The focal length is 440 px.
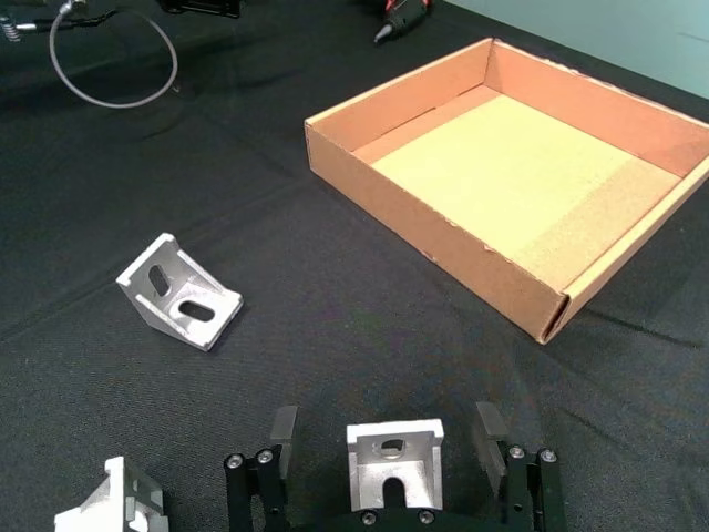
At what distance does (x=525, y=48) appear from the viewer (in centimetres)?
45.0

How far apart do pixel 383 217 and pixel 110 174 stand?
0.677 ft

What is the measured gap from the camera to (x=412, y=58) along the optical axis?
1.442 feet

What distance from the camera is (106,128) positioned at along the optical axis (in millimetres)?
359

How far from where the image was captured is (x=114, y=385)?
214 millimetres

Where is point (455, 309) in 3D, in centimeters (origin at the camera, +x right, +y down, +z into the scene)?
(5.7, 2.4, 24.2)

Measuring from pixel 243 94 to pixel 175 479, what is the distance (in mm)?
323

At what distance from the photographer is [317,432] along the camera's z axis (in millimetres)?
199

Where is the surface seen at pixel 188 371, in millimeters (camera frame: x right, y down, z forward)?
(-83, 53, 219)

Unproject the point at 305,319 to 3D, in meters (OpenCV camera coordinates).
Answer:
(-0.026, 0.029, 0.238)

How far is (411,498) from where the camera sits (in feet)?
0.57

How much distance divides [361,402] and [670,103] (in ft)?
1.27

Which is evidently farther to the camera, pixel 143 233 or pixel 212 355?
pixel 143 233

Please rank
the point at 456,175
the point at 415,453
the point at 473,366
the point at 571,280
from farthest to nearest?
the point at 456,175 → the point at 571,280 → the point at 473,366 → the point at 415,453

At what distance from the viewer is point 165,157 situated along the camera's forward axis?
333 millimetres

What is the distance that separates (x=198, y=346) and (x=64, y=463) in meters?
0.07

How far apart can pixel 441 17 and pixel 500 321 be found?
0.42 metres

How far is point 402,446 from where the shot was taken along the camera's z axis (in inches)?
6.62

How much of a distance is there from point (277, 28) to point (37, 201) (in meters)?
0.32

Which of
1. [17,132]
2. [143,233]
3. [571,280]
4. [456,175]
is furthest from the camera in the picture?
[17,132]

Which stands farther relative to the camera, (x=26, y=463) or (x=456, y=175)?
(x=456, y=175)

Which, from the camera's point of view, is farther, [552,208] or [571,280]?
[552,208]

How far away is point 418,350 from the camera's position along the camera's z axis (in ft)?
0.74
